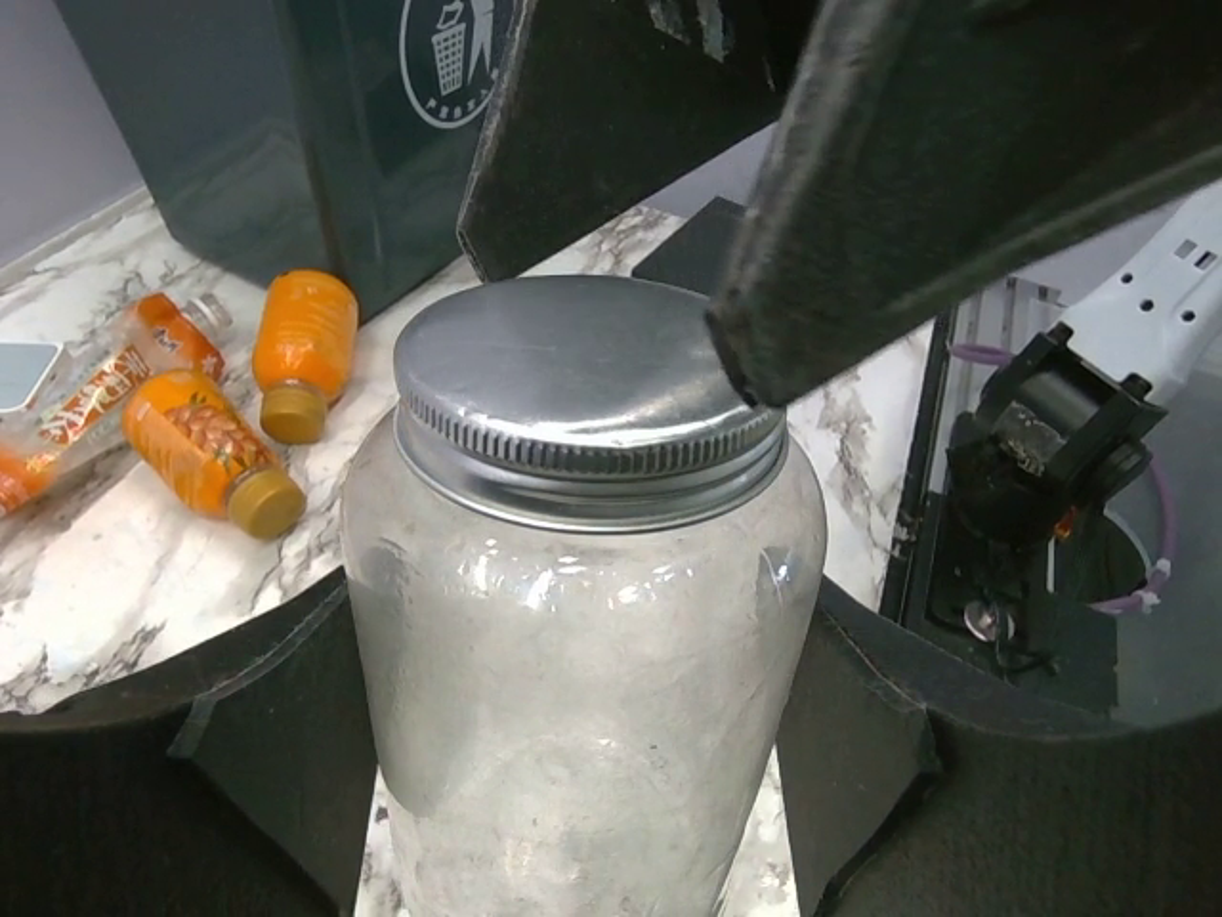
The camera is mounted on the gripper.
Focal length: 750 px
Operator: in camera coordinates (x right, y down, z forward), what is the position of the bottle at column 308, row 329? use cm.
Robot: (-20.7, -9.3, 50.0)
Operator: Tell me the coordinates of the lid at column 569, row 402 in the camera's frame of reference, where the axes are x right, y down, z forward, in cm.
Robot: (-0.5, -0.7, 8.4)
